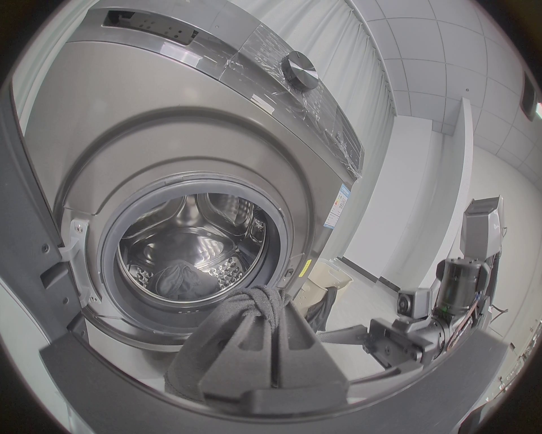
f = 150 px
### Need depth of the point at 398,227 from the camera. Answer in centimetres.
172.4 cm

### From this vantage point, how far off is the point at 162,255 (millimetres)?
443 mm

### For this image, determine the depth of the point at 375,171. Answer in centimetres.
182.3 cm

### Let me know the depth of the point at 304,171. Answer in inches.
9.0 in

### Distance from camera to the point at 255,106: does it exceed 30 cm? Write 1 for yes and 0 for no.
0

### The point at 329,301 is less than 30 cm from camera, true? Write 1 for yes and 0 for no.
0

